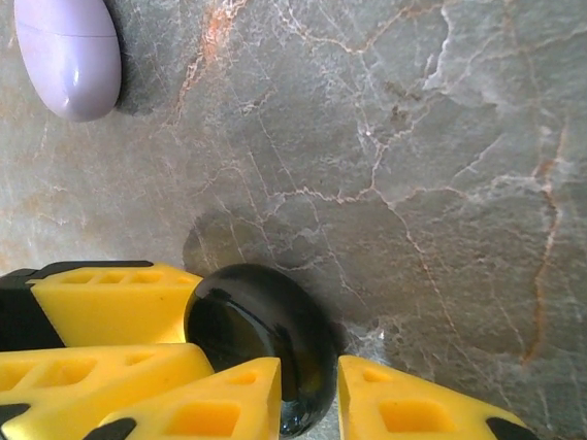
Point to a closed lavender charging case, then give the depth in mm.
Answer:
(67, 45), 126 mm

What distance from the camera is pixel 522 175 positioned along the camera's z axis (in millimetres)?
63

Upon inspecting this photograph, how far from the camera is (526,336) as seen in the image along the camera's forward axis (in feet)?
0.229

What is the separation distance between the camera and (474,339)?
0.253ft

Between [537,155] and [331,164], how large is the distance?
4.1 cm

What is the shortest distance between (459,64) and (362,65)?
19 millimetres

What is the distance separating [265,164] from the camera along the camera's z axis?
10.5cm

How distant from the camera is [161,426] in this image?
0.204 ft

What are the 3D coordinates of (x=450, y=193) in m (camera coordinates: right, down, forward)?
(0.029, -0.005, 0.072)

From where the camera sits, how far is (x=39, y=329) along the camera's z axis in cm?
12.8

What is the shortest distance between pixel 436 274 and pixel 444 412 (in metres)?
0.025

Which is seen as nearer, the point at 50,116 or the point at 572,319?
the point at 572,319

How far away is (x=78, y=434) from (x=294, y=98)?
0.269 ft

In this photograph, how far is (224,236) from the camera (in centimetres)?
12.9

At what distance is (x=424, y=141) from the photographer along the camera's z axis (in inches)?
2.87

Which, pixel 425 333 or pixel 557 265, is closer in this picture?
pixel 557 265

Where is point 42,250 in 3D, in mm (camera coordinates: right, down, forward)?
(-191, 24, 313)

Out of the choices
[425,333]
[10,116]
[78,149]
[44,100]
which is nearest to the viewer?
[425,333]
